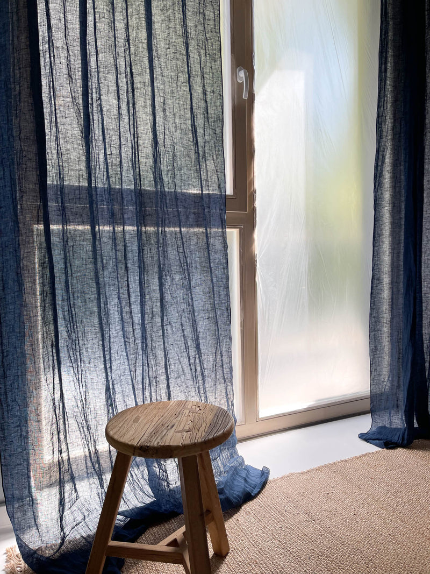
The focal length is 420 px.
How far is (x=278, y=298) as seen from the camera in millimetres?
1973

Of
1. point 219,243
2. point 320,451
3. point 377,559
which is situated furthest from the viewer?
point 320,451

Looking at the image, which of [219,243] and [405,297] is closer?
[219,243]

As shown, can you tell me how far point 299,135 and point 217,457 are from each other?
1.45 meters

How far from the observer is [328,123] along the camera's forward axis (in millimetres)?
2021

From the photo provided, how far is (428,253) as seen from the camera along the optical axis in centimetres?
201

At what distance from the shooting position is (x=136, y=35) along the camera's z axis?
137cm

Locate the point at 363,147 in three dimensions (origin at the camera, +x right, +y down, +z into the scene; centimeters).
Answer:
(76, -71, 213)

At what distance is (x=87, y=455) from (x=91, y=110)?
1094 mm

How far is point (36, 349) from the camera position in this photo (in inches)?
50.3

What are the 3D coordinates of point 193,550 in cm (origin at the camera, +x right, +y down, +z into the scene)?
(-5, 60, 95)

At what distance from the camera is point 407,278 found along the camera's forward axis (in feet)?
6.53

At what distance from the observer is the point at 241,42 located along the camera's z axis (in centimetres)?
177

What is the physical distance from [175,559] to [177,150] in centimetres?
123

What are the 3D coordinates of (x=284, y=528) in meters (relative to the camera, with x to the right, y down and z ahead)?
(0.22, 0.78, 1.35)

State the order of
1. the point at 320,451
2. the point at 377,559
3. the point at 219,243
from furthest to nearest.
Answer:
the point at 320,451
the point at 219,243
the point at 377,559

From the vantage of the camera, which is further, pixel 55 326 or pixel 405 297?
pixel 405 297

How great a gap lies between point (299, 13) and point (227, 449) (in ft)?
6.25

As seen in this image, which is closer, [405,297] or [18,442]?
[18,442]

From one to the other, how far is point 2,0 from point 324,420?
2136mm

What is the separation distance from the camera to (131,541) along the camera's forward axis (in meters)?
1.32

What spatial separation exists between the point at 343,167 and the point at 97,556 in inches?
74.1

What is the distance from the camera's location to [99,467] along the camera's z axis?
1.35 m
